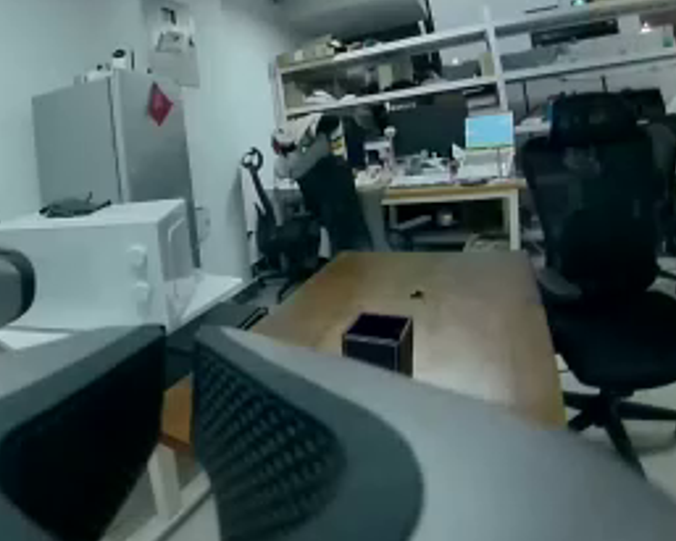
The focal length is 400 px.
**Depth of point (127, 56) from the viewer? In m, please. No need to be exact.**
About 1.38 m

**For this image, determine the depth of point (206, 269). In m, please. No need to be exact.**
About 2.58 m

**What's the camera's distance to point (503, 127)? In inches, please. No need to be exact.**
About 103 in

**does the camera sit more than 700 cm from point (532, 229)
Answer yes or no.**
No

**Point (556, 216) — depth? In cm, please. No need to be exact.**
About 140 cm

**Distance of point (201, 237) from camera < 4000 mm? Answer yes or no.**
Yes

